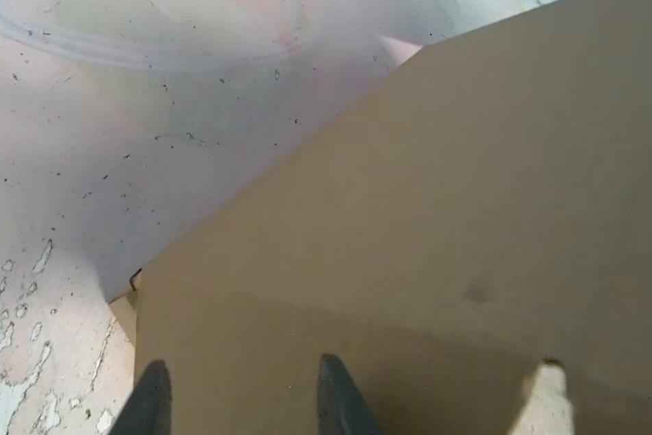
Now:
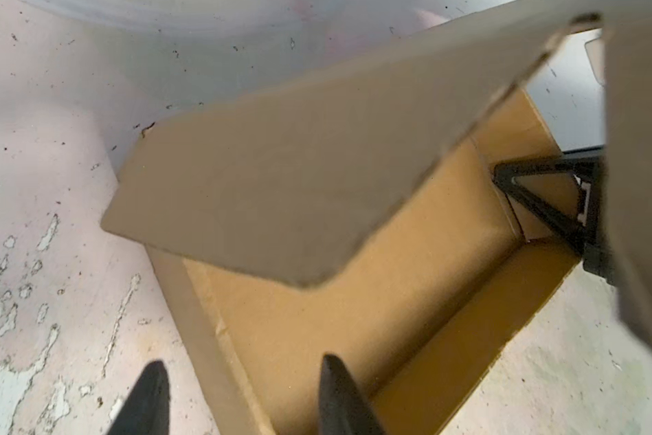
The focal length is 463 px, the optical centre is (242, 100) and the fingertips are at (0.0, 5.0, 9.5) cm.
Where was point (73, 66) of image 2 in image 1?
[68, 102]
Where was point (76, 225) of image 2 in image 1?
[69, 249]
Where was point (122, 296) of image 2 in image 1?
[110, 315]
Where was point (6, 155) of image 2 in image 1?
[6, 186]
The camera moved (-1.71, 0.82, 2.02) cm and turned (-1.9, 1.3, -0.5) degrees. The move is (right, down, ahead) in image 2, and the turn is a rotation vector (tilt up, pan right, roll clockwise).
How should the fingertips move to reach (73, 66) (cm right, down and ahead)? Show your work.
Match in image 1: (68, 102)
Lens distortion: small, but non-square pixels can throw off triangulation
Depth by eye ~ 24.5 cm
Right of the camera = (x - centre x) * depth / focal length = (73 - 242) * 24.5 / 463 = -8.9 cm
Down from the camera = (y - centre y) * depth / focal length = (66 - 100) * 24.5 / 463 = -1.8 cm
Offset = (right, down, depth) - fingertips = (-8.9, -1.8, 24.5) - (0.0, 5.0, 9.5) = (-8.9, -6.8, 15.0) cm
If I closed now, would that point be between the fingertips? no
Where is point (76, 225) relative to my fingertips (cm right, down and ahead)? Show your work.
Match in image 1: (69, 249)
Lens distortion: small
With the camera's turn undone = (69, 249) rotated by (1.9, -1.3, 0.5) degrees = (57, 232)
Parallax in x = 57 - 76 = -19 px
Pixels from centre = 57 - 242 = -185 px
Depth = (focal length * move right - pixels from centre * move ahead) / parallax = (463 * (-1.71) - (-185) * 2.02) / (-19) = (-791.73 - (-373.7)) / (-19) = -418.03 / (-19) = 22.0 cm
Right of the camera ~ -7.9 cm
Down from the camera ~ 5.5 cm
Offset = (right, down, depth) - fingertips = (-7.9, 5.5, 22.0) - (0.0, 5.0, 9.5) = (-7.9, 0.5, 12.5) cm
If I closed now, would that point be between the fingertips? no
